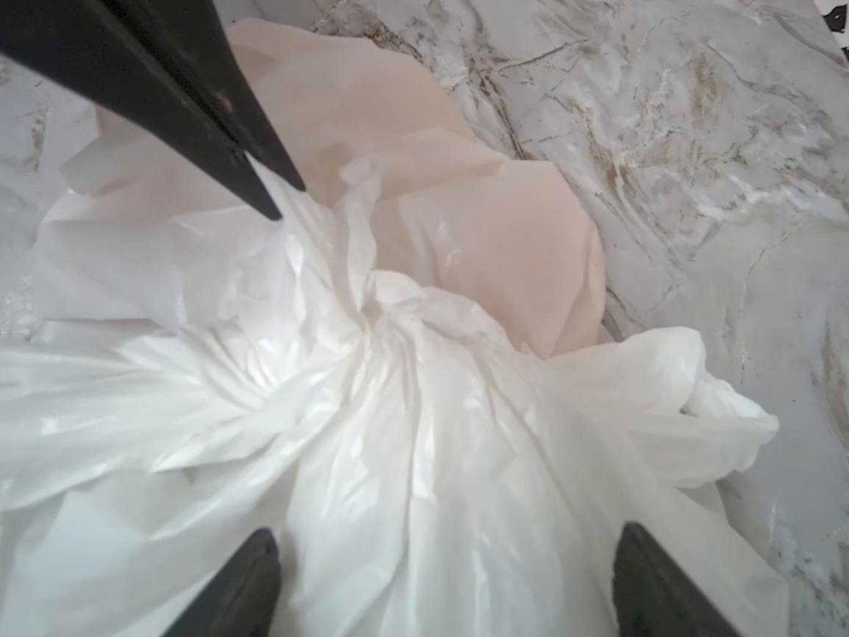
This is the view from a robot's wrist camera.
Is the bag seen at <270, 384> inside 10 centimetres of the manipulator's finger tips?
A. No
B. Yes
B. Yes
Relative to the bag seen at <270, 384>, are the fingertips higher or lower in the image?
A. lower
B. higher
A. lower
